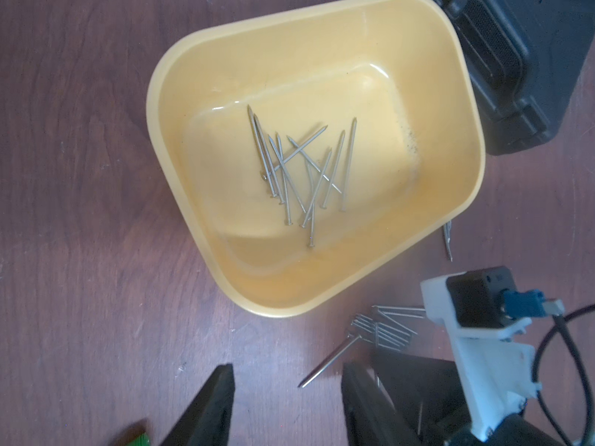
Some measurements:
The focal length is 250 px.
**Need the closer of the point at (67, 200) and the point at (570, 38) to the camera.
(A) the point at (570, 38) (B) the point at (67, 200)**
B

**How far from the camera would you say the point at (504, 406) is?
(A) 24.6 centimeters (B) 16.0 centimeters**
B

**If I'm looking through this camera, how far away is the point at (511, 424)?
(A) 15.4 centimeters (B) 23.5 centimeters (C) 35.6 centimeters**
A

